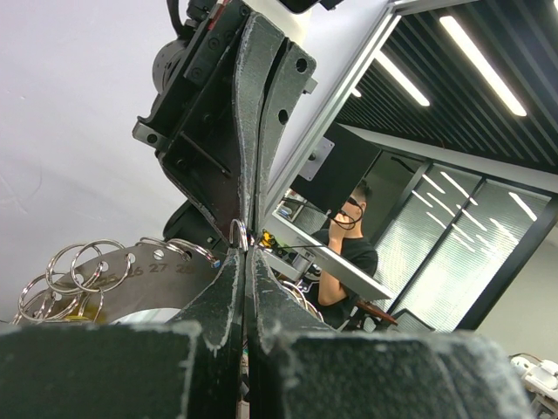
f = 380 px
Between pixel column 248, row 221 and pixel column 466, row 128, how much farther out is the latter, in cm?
About 365.7 cm
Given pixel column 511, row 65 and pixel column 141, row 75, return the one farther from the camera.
Pixel column 511, row 65
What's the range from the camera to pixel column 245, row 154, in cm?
About 18.3 cm
